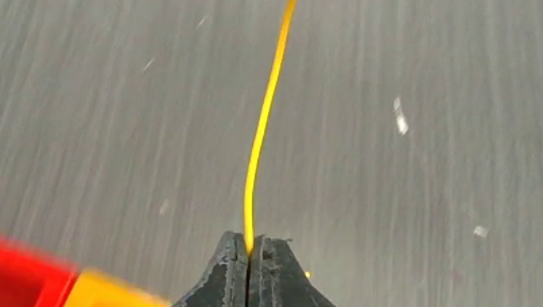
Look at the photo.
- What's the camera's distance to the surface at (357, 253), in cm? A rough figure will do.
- Approximately 34 cm.
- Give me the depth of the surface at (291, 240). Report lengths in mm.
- That's 341 mm.
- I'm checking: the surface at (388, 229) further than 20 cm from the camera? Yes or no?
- yes
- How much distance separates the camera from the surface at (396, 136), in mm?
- 382 mm, roughly.
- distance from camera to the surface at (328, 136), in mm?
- Looks like 374 mm.
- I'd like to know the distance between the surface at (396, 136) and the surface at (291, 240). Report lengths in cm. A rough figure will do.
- 10 cm or so.
